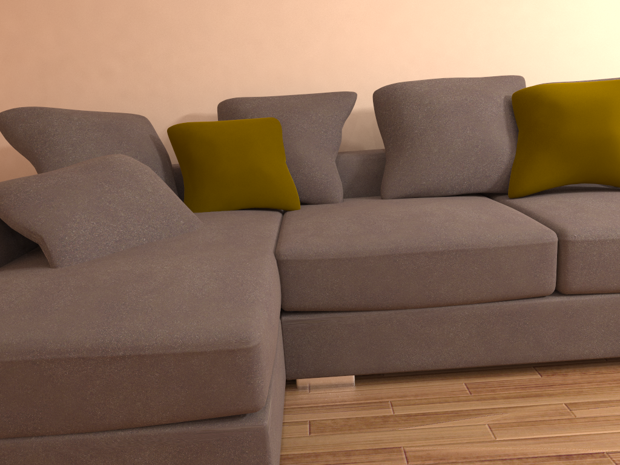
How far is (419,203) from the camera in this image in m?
2.36

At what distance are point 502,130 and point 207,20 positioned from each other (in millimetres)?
1729

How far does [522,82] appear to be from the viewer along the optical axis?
2725mm

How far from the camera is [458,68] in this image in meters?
3.11

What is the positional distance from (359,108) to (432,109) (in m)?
0.69

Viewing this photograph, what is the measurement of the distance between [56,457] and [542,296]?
1.62 metres

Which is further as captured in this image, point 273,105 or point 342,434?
point 273,105

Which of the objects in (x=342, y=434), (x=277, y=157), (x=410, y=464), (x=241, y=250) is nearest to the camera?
(x=410, y=464)

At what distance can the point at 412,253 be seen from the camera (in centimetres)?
186

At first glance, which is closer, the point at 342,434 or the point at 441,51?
the point at 342,434

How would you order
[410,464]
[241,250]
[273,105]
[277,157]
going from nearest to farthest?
[410,464], [241,250], [277,157], [273,105]

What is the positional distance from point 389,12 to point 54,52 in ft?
6.31

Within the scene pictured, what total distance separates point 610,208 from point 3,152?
3223 mm

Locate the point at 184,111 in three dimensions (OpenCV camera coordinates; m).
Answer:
(-0.74, -0.71, 3.16)

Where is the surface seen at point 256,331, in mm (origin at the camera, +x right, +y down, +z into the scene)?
(-128, 237, 1284)

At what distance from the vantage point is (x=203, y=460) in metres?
1.32

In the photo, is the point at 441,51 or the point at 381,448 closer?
the point at 381,448

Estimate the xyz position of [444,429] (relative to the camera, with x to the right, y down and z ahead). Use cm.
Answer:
(43, 63, 171)

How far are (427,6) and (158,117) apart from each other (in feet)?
5.49

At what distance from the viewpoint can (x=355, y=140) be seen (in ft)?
10.5

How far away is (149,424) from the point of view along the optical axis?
1.30 meters

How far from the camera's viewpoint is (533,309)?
1.92 m

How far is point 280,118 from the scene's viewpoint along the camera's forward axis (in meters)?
2.71
